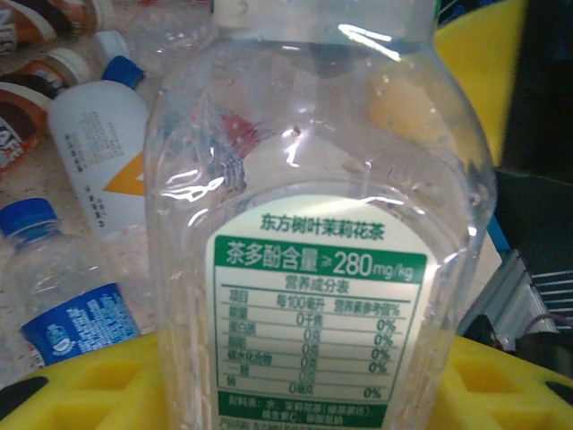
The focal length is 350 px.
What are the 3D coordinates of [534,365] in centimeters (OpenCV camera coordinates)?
(4.9, 3.0, 6.8)

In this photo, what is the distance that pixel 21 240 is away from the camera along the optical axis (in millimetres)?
218

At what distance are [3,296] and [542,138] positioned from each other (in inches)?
12.10

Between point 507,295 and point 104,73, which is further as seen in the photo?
point 507,295

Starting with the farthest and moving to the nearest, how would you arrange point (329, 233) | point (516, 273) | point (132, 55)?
point (516, 273), point (132, 55), point (329, 233)

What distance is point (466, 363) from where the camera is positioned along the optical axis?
0.07 m

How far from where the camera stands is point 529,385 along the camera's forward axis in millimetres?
61

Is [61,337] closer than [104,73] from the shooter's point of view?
Yes

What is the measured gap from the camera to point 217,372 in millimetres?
55

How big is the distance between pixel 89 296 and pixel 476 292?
21.28 inches

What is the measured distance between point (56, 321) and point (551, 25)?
0.26 meters

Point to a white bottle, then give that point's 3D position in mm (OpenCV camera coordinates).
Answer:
(99, 152), at (-119, -39, 220)

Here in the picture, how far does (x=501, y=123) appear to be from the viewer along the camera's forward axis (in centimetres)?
12.9

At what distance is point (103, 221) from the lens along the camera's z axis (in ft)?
0.73

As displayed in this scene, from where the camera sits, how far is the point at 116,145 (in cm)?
22.4

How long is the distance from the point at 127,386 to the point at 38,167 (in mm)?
256

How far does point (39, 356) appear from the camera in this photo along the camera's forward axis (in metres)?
0.20

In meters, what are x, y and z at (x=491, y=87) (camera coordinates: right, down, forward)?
(0.073, -0.046, 0.124)
